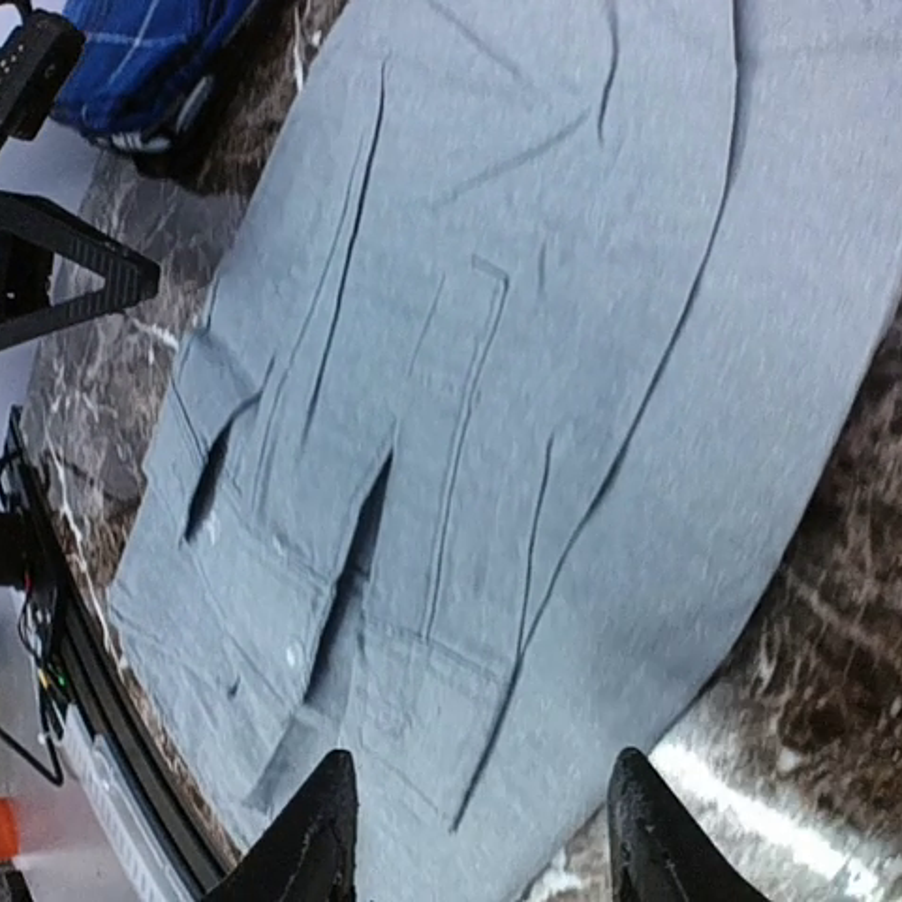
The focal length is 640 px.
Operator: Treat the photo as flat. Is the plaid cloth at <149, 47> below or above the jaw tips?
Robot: above
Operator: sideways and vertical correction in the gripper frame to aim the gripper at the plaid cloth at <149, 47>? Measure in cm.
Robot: 19 centimetres to the left, 17 centimetres up
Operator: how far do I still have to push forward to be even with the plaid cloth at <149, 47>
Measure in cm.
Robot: 29 centimetres
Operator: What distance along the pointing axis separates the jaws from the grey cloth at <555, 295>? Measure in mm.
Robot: 94 millimetres
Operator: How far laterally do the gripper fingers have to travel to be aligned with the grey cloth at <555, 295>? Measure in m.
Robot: 0.02 metres to the right
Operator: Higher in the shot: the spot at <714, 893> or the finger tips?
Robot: the finger tips
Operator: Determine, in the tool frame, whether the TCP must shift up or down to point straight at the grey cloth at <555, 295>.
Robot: up
